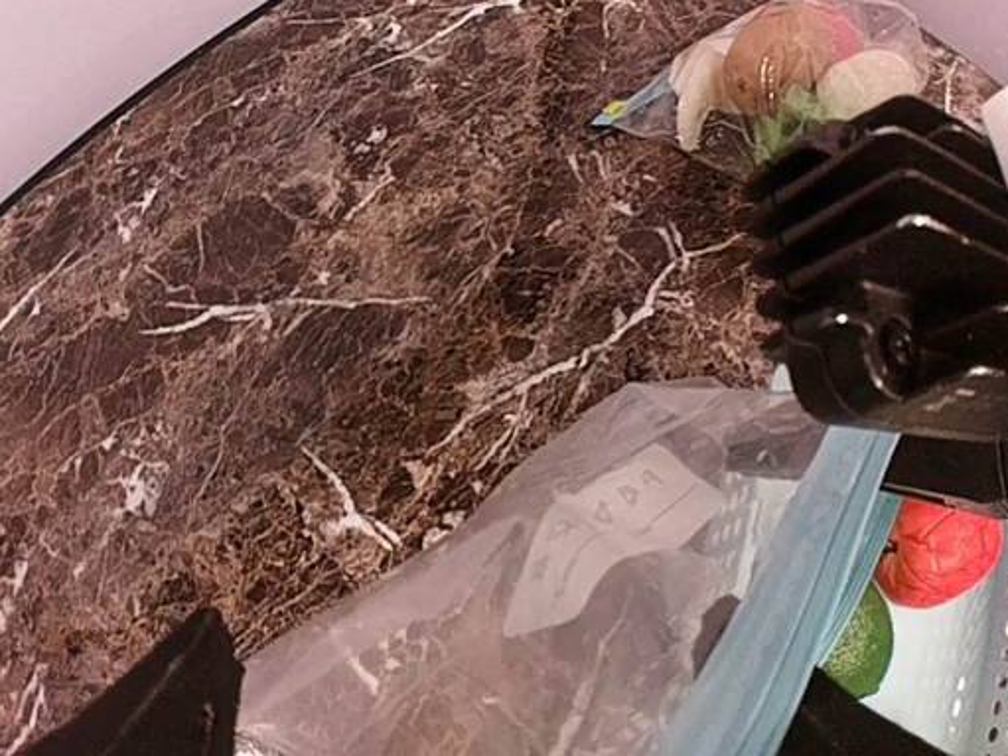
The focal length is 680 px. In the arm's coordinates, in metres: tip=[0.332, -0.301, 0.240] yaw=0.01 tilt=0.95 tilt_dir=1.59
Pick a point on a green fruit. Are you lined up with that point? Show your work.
Green fruit: pixel (857, 666)
Where the gripper would land if lowered straight down: (468, 645)
Offset right in the image ≈ 0.166 m
Offset up in the image ≈ -0.029 m
Image right, in the arm's axes = (cos(yaw), sin(yaw)) = (cos(0.01), sin(0.01)) = (1.000, 0.010)
Image up, in the arm's axes = (-sin(yaw), cos(yaw)) = (-0.010, 1.000)
Move = offset right × image right + offset up × image up = 0.166 × (1.000, 0.010) + (-0.029) × (-0.010, 1.000) = (0.166, -0.027) m
Goal = tip + move = (0.332, -0.301) + (0.166, -0.027) = (0.498, -0.328) m
Distance to move = √(0.166² + (-0.027)²) = 0.168 m
Lined up (within 0.02 m)? 0.168 ≥ 0.02, so no
